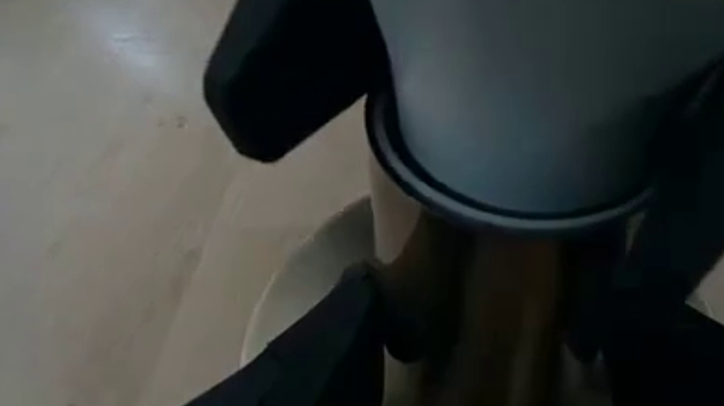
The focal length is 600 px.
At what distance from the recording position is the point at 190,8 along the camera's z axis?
0.270 m

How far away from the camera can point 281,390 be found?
6.6cm

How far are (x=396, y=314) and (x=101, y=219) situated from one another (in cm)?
11.9

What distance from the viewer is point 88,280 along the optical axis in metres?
0.165

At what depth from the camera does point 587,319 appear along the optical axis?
7.9cm

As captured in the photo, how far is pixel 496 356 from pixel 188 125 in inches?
5.99

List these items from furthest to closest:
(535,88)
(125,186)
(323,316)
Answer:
1. (125,186)
2. (323,316)
3. (535,88)

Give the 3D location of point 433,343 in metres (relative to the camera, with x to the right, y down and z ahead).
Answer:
(0.011, 0.021, 0.089)

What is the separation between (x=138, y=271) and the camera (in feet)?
0.540

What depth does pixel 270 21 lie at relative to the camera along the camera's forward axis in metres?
0.067

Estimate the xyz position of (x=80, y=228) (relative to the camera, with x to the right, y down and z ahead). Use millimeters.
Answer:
(-78, 7, 179)

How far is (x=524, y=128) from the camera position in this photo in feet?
0.192

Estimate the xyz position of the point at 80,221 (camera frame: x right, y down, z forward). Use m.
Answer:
(-0.079, 0.005, 0.181)

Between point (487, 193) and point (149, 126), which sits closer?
point (487, 193)

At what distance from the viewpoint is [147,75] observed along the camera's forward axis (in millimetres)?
235

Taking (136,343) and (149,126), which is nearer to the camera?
(136,343)

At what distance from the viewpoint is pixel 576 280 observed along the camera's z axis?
75 mm

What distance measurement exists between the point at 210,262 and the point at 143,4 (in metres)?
0.164

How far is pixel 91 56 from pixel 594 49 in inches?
9.45

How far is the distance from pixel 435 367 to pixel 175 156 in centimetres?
13.2

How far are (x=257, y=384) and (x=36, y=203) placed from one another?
0.149 meters

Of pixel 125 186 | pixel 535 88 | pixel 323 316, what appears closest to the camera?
pixel 535 88
